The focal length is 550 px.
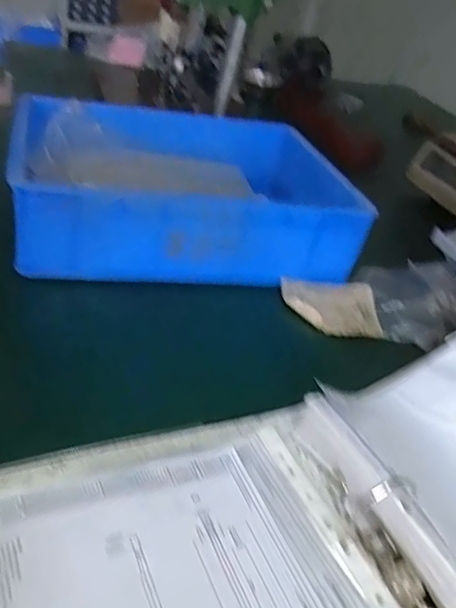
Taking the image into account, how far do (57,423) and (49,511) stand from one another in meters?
0.25

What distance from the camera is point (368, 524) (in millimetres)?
403

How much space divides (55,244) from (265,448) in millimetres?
296

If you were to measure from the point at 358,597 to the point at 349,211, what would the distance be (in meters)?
0.42

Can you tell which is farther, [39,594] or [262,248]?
[262,248]

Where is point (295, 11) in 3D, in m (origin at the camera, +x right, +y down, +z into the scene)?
(0.163, -0.707, 1.360)

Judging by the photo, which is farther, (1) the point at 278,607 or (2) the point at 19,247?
(2) the point at 19,247

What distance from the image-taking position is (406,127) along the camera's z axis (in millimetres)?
1328

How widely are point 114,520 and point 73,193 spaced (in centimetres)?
31.5

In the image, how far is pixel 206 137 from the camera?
77.7 centimetres

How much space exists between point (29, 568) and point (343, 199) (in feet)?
1.67

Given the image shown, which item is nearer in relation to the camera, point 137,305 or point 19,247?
point 19,247

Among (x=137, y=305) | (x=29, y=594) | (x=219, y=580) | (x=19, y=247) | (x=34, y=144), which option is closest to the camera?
(x=29, y=594)

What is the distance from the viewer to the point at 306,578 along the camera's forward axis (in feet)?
1.16

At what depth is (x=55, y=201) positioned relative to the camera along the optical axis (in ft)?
1.74

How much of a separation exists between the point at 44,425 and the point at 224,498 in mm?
277

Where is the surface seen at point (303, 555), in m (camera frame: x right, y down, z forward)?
(0.051, 0.170, 0.366)

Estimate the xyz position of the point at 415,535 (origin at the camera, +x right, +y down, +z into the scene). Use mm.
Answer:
(126, 157, 371)

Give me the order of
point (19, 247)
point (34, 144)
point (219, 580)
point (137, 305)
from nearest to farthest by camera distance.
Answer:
point (219, 580)
point (19, 247)
point (137, 305)
point (34, 144)

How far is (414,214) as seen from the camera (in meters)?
1.03

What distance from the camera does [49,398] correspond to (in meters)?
0.59

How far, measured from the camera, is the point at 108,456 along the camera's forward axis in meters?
0.41

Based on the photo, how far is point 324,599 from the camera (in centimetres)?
34.4
